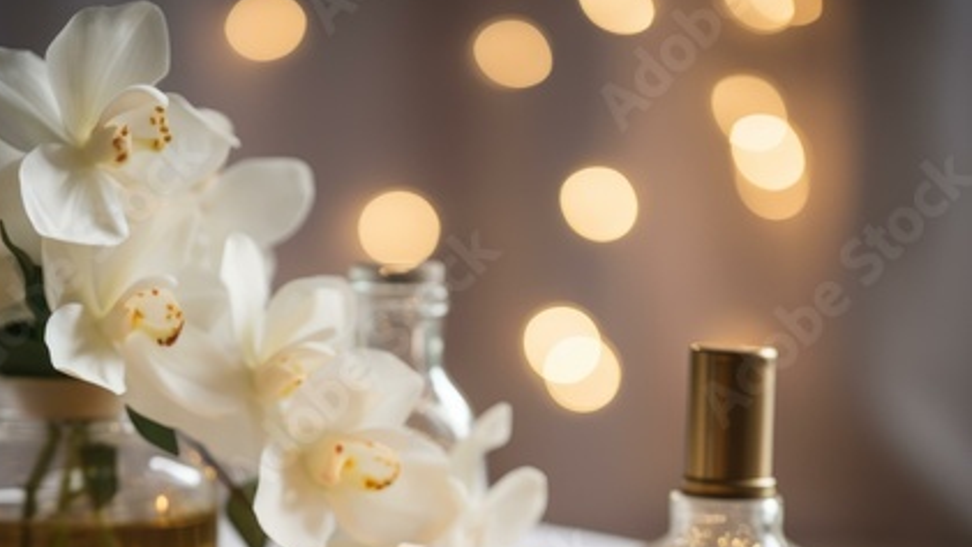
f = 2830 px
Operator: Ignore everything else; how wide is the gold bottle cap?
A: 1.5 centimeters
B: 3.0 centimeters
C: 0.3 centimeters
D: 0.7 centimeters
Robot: B
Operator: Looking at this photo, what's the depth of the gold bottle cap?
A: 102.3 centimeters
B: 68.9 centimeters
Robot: A
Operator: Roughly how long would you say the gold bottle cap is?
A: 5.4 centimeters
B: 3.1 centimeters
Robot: A
